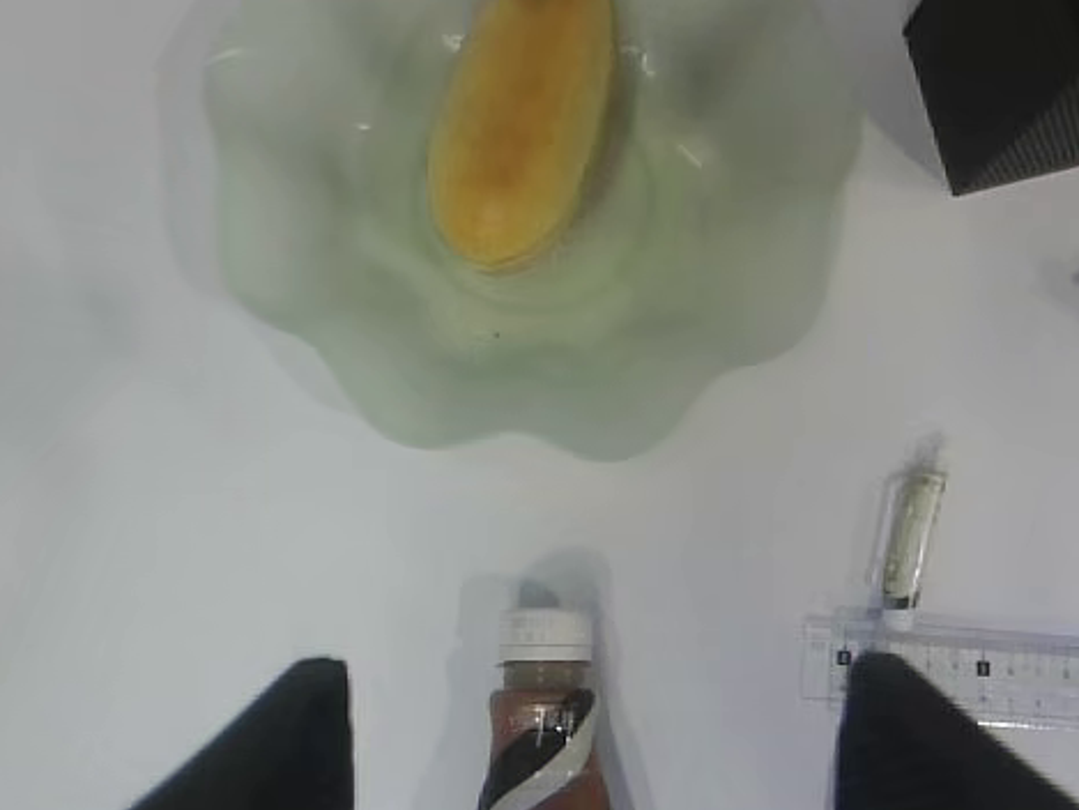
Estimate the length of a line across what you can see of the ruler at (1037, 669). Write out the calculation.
Actual size ≈ 3.3 cm
Edges: (1031, 727), (1041, 636)
Size in the image = √((1041 - 1031)² + (727 - 636)²) = 92 px
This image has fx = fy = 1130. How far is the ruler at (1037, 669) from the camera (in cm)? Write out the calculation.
Depth = focal length · actual size / size in the image = 1130 · 3.3 / 92 = 40.5 cm
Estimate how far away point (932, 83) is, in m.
0.437
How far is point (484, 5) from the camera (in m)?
0.389
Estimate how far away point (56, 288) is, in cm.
42.4
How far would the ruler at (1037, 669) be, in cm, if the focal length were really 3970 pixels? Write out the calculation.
Depth = focal length · actual size / size in the image = 3970 · 3.3 / 92 = 142.4 cm
